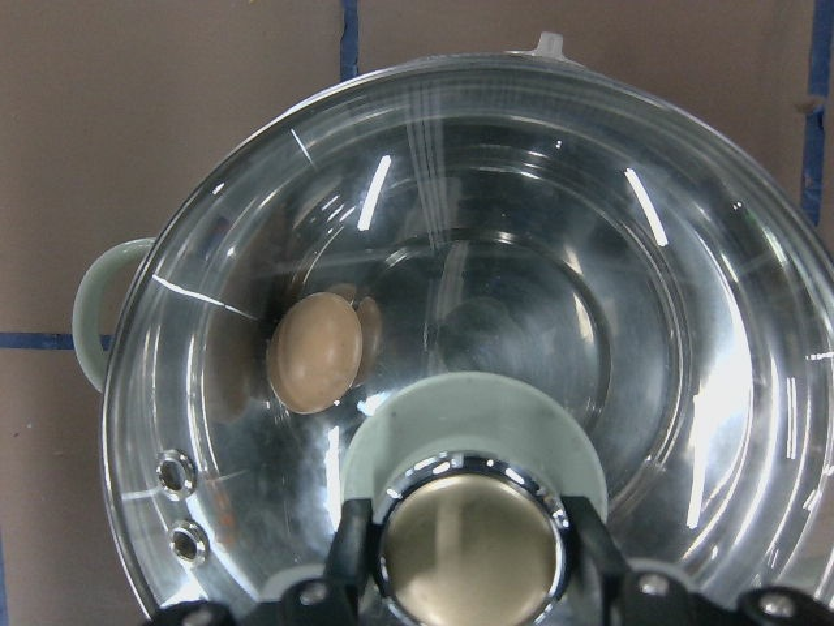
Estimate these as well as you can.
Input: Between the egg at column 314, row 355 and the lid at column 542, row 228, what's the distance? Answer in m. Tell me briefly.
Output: The distance is about 0.117 meters.
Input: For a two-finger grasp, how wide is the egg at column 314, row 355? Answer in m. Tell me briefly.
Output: 0.042 meters or so.
